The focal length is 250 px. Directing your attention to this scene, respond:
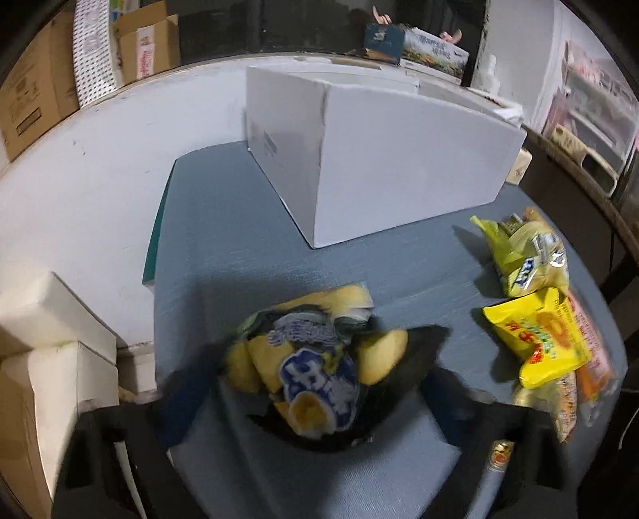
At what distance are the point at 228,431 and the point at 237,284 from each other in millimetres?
96

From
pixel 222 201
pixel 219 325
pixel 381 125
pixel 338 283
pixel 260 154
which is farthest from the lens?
pixel 260 154

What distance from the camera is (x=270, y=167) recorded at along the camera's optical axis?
22.4cm

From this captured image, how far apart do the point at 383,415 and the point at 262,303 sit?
0.103 m

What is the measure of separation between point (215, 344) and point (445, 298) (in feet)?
0.541

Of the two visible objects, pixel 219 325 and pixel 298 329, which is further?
pixel 219 325

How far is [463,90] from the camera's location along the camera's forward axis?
0.328 meters

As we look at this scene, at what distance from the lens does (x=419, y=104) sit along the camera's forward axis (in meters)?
0.113

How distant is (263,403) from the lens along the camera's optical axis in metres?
0.119

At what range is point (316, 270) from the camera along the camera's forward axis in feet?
0.576

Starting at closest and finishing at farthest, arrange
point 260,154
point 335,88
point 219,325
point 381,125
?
point 335,88
point 381,125
point 219,325
point 260,154

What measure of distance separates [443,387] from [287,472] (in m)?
0.088

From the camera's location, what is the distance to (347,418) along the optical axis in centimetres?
8.1

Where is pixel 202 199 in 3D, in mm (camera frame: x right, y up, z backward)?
(-114, 77, -220)

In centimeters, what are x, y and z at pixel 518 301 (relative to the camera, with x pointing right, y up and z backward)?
(17.3, -2.1, -15.6)

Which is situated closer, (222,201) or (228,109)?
(222,201)

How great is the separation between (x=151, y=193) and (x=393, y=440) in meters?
0.436

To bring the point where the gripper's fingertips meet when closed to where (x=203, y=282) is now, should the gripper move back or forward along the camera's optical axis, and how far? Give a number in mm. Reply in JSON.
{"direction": "forward", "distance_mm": 31}

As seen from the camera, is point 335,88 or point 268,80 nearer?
point 335,88

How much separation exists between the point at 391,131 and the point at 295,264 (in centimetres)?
11.2

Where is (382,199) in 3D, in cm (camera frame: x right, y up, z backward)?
(5.0, 5.8, -17.3)

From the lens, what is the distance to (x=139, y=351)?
0.652 metres

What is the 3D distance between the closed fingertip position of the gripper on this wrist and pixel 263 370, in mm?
46

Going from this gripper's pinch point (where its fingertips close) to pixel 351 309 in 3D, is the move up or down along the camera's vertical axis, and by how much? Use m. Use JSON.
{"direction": "up", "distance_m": 0.020}

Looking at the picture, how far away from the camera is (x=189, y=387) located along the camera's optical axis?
7.6 cm

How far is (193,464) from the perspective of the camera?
9.1 centimetres

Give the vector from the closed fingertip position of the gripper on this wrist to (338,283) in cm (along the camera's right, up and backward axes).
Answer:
(1.6, 3.0, -3.9)
